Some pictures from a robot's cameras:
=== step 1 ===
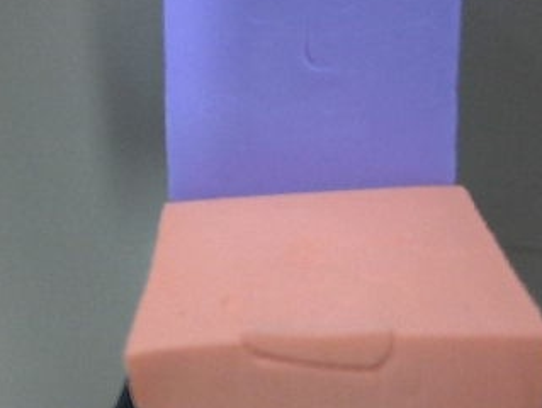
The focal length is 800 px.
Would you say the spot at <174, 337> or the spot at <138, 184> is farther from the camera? the spot at <138, 184>
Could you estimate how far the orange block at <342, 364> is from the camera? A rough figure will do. 12 centimetres
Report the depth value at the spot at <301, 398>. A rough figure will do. 12 centimetres
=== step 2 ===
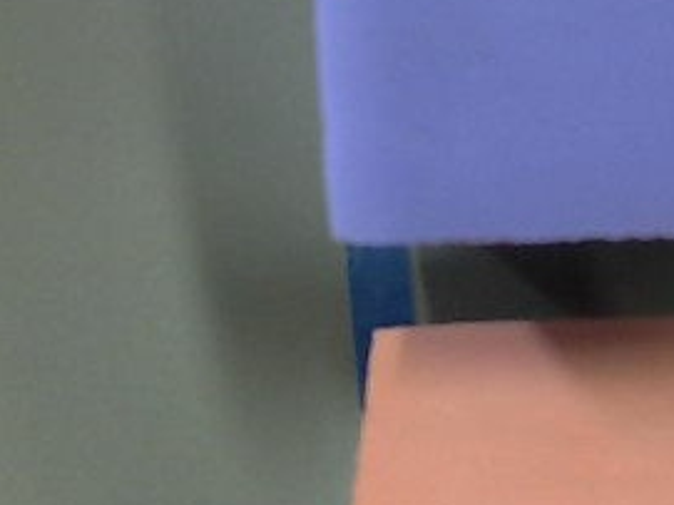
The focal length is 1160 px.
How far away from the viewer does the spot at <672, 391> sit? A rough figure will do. 13 centimetres
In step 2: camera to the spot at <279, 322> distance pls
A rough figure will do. 19 centimetres
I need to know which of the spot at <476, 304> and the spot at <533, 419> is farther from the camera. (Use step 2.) the spot at <476, 304>
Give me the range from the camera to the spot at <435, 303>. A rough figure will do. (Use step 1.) 12 centimetres
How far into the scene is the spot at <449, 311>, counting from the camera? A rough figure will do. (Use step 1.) 12 centimetres
